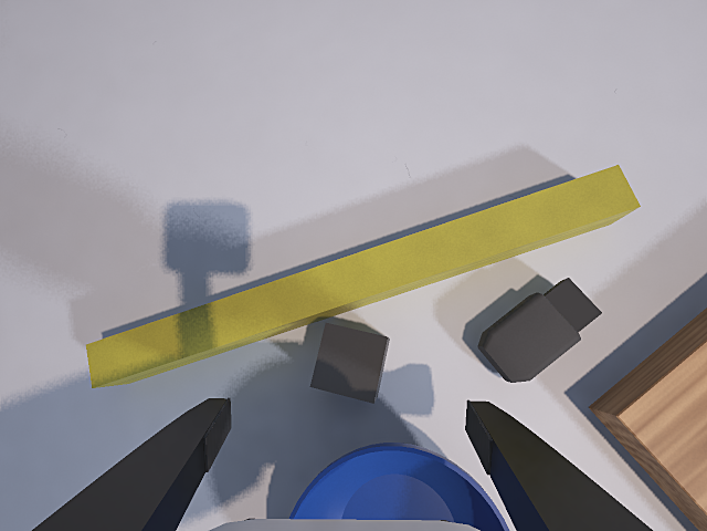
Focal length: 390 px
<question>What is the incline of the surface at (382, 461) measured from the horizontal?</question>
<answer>about 44°</answer>
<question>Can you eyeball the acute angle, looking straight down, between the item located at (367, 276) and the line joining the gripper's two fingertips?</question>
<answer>about 18°</answer>
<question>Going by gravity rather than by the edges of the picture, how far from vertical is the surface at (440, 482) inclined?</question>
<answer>about 50°</answer>
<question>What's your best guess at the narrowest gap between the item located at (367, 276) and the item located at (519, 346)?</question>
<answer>about 0.7 in</answer>
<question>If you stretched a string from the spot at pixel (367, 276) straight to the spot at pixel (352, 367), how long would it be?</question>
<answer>about 1.5 in</answer>
